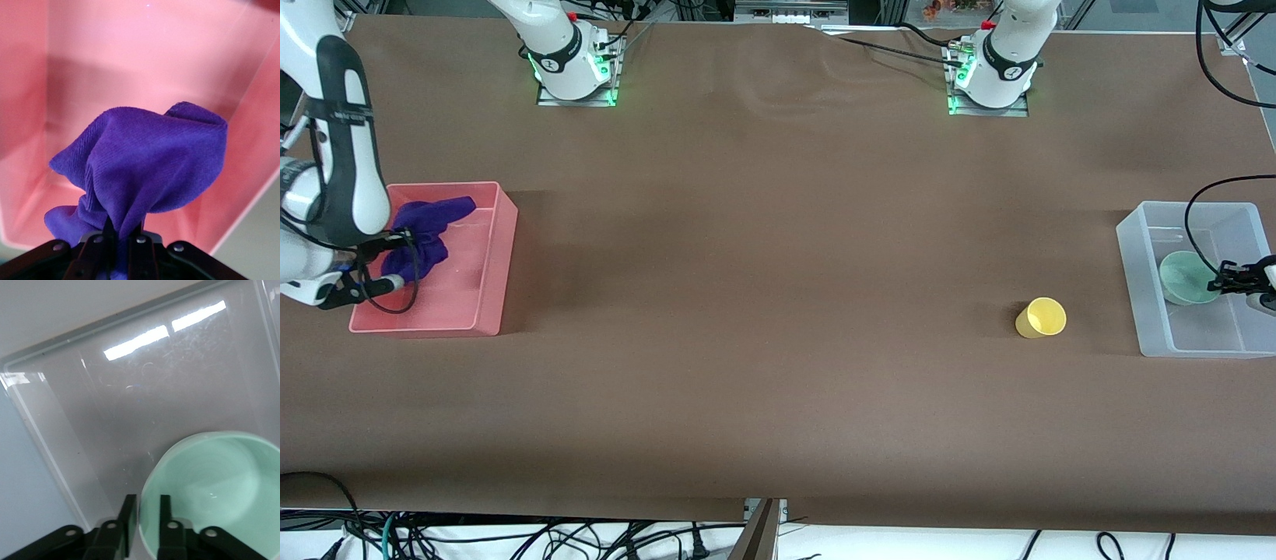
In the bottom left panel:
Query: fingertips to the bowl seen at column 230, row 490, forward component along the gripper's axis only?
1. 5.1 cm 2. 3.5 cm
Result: 2
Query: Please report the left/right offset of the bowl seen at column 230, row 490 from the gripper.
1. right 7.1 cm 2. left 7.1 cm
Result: 1
